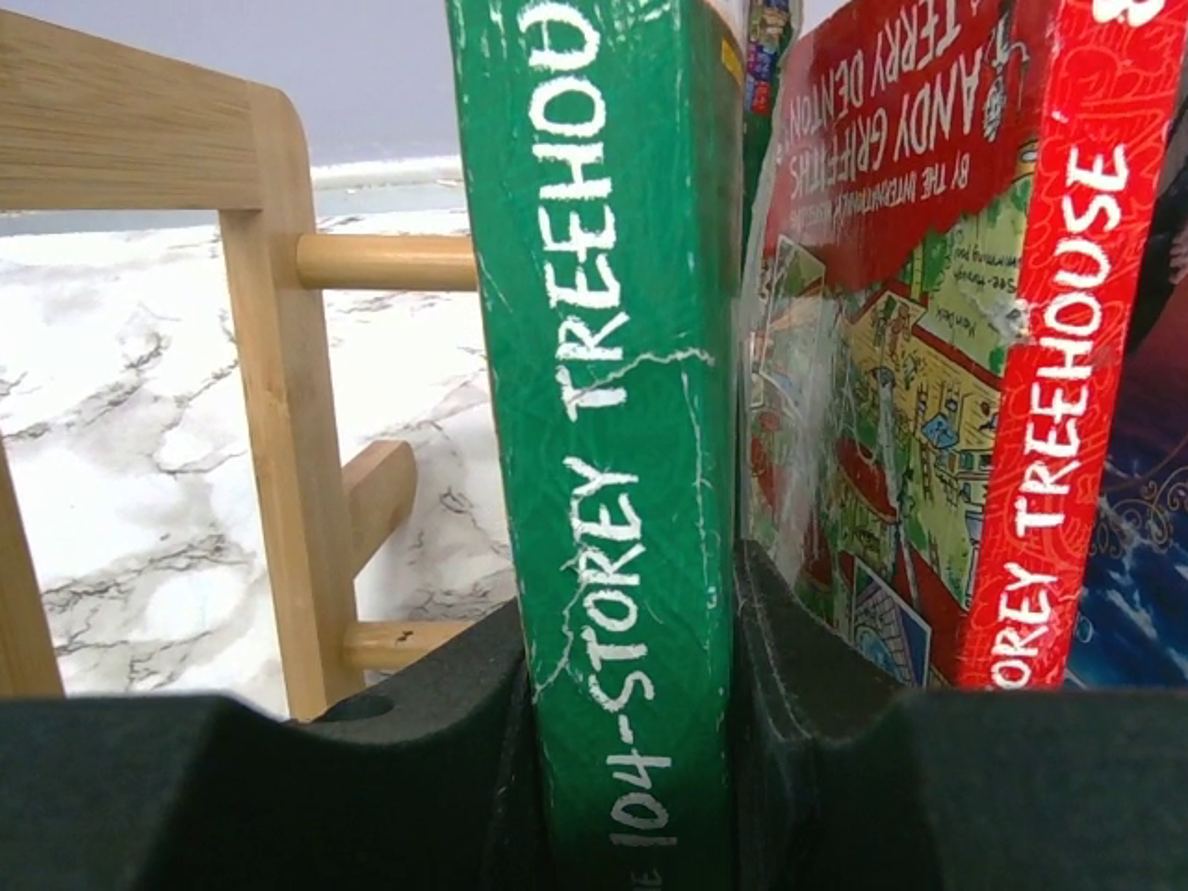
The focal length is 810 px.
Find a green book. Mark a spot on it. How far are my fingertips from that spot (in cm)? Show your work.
Where the fingertips would meet: at (660, 555), depth ≈ 14.9 cm
Green book: at (596, 78), depth ≈ 6.7 cm
Forward = object depth − fingertip depth = 6.7 − 14.9 = -8.2 cm
Right of the fingertips ≈ -0.1 cm
Down from the fingertips ≈ -5.0 cm
Distance = √(forward² + right² + down²) = √((-8.2)² + (-0.1)² + (-5.0)²) = 9.6 cm
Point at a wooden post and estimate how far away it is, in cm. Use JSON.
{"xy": [279, 314], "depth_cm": 20.3}
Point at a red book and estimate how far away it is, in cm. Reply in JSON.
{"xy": [973, 112], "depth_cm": 10.2}
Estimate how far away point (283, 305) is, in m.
0.205
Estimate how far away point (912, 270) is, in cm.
12.2
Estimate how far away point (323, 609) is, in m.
0.232
